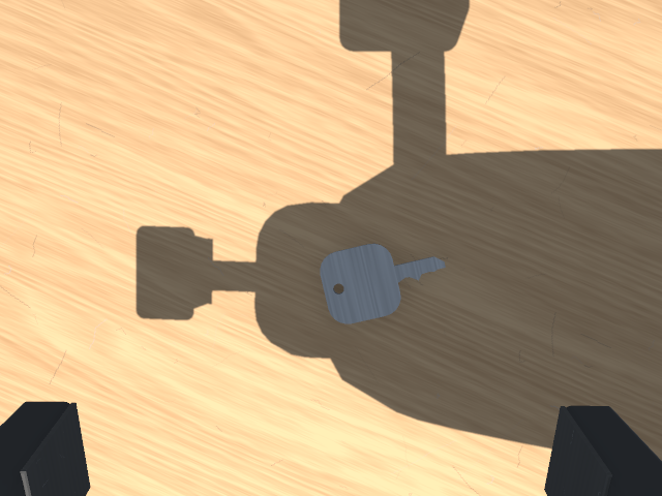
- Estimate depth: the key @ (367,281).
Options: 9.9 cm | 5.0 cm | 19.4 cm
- 19.4 cm
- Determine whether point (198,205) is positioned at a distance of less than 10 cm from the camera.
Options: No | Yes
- No
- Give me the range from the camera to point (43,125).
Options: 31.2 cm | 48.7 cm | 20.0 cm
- 20.0 cm
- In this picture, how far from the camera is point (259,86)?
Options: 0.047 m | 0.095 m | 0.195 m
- 0.195 m
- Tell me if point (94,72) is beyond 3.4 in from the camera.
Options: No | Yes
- Yes
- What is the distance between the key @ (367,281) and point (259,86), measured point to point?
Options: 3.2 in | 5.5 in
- 3.2 in
